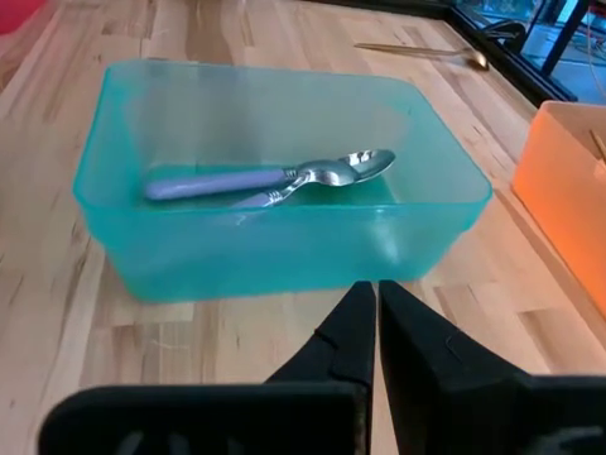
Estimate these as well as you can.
[request] What distance separates pixel (x=152, y=314) from the camera? Say it as you would aloud.
[reply] Twenty centimetres
[request] What distance separates pixel (x=30, y=147) from the camera? Say it as you would aloud.
[reply] Twenty-seven centimetres
[request] What distance separates pixel (x=427, y=41) from the camera? Say it as you would aloud.
[reply] Fifty-four centimetres
[request] What distance separates pixel (x=604, y=27) from the camera? Say it as you would aloud.
[reply] Three hundred forty centimetres
[request] What distance separates pixel (x=510, y=205) from the camera? Say it as you would aloud.
[reply] Thirty centimetres
[request] What distance separates pixel (x=119, y=287) from the camera? Say it as you would aloud.
[reply] Twenty-one centimetres
